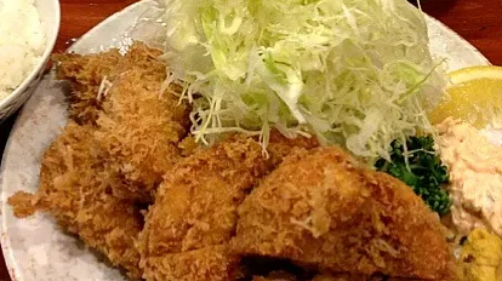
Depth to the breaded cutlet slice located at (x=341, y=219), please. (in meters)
0.442 m.
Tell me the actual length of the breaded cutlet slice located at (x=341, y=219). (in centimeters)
8.8 cm.
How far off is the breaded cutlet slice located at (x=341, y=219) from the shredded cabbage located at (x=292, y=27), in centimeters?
10.9 cm.
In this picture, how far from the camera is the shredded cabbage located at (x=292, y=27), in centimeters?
51.1 cm.
